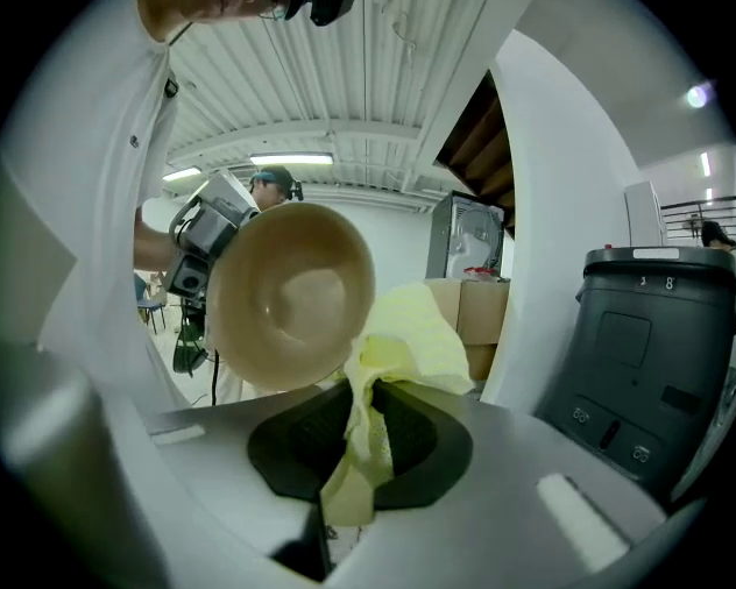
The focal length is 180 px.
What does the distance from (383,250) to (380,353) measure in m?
3.320

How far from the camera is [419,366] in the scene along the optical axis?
93 mm

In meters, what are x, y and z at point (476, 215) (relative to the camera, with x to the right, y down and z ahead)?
(0.962, -0.693, 1.328)

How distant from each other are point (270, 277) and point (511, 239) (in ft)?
9.165

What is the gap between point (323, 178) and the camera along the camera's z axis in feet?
9.699

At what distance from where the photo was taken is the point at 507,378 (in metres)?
0.547

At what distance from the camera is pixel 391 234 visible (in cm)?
327.1

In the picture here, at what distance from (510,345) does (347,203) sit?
11.539 feet

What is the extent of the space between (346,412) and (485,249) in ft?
5.500

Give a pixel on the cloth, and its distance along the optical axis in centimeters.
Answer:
[391, 346], 9.9 centimeters

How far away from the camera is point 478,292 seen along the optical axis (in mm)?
631

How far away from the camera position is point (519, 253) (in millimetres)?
549

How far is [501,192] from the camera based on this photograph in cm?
160.9

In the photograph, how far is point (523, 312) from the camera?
1.710ft

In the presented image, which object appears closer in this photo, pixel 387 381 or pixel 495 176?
pixel 387 381

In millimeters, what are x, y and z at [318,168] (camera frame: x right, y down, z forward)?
(-865, -2207, 2612)

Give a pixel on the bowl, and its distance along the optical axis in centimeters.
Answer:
(290, 296), 12.0 centimeters

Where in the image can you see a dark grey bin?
[642,346]

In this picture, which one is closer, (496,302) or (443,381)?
(443,381)
